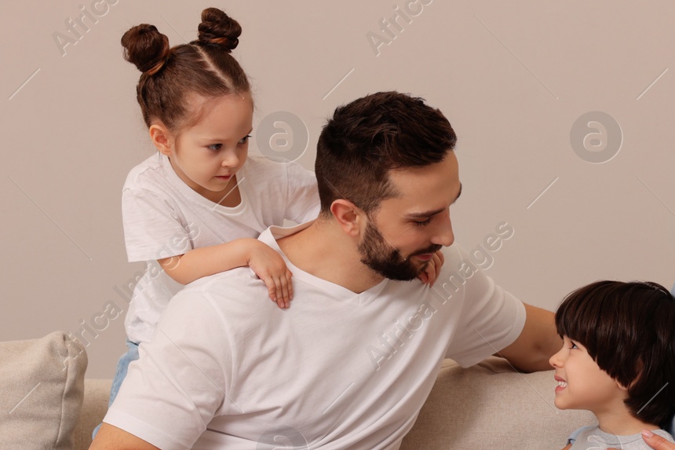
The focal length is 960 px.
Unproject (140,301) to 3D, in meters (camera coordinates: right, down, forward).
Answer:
(-0.41, 0.16, 2.06)

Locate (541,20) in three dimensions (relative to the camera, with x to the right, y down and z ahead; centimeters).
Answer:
(61, -61, 284)

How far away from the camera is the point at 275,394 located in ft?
5.62

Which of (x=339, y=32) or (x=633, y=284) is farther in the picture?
(x=339, y=32)

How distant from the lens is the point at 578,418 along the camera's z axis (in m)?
1.93

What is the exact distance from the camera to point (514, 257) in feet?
9.73

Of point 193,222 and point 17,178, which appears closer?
point 193,222

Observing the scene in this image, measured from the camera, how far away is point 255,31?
2968 millimetres

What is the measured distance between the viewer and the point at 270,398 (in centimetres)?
171

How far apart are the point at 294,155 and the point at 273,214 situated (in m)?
1.02

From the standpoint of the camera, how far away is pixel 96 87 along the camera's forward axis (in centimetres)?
307

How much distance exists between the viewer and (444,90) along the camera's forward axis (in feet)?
9.55

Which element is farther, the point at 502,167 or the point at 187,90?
the point at 502,167

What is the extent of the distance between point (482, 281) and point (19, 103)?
1.79 metres

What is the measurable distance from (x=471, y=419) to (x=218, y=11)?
3.18 feet

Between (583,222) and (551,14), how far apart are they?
630mm

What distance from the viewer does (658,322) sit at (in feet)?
5.57

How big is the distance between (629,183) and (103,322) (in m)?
1.73

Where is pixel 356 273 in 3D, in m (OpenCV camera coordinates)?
(0.04, 0.09, 1.77)

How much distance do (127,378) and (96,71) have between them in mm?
1588

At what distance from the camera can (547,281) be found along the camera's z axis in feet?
9.70
